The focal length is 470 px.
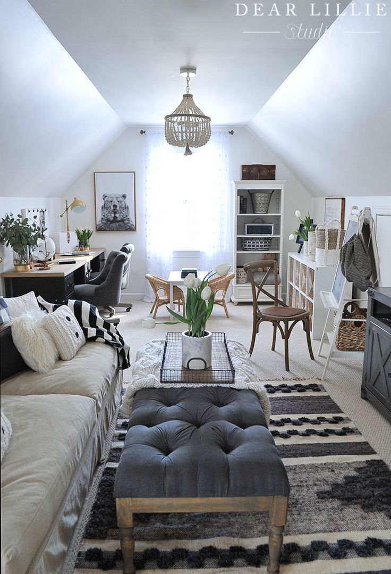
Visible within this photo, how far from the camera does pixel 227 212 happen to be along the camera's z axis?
22.9 ft

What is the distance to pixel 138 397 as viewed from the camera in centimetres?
243

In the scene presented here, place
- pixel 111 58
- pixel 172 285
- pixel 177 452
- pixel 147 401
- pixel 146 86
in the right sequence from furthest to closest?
pixel 172 285, pixel 146 86, pixel 111 58, pixel 147 401, pixel 177 452

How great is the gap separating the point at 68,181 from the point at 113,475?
493 cm

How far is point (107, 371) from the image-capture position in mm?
2842

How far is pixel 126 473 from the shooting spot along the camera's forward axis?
5.80 ft

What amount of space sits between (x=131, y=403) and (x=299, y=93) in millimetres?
3032

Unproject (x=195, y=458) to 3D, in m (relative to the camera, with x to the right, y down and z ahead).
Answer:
(0.00, 0.67, 1.83)

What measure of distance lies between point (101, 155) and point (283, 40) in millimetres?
4282

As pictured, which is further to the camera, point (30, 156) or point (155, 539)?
point (30, 156)

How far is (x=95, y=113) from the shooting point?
4996mm

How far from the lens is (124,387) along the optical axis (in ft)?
12.4

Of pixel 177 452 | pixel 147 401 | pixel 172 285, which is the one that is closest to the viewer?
pixel 177 452

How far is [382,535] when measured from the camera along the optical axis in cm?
206

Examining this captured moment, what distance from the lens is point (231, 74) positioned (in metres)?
3.92

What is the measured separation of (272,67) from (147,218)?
3599 millimetres

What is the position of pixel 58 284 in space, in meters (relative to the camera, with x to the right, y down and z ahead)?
(-1.36, -0.03, 4.66)

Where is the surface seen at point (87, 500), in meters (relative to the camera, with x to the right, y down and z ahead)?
(-0.53, 1.05, 2.32)

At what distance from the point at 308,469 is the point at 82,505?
3.93 ft

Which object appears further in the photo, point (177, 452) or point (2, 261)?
point (2, 261)

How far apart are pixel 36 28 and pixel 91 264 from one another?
404 centimetres

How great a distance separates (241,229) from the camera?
22.8ft

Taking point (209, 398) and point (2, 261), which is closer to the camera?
point (209, 398)
